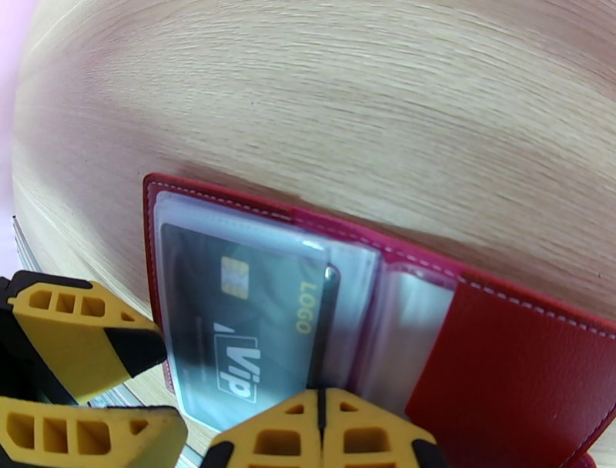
How far off is the spot at pixel column 159, row 222 from whoever took this picture? Round it.
Roughly 9 cm
How far is the card holder at column 523, row 361 from where the picture was taken? Round it.
Roughly 6 cm
What's the distance from my viewpoint to the spot at pixel column 175, row 422? Round it.
Roughly 7 cm
Range to the spot at pixel column 311, row 63? Round it.
Roughly 7 cm
Depth estimate for the spot at pixel column 262, row 51, please. Round it.
Roughly 7 cm
How far back from the lens is the spot at pixel column 280, row 225? Round it.
Roughly 8 cm
What distance separates the card holder at column 523, row 361 from the spot at pixel column 175, row 422? Round it.
Roughly 9 cm
Can you measure the spot at pixel column 280, row 225 to the spot at pixel column 311, row 63? Round it.
Roughly 4 cm
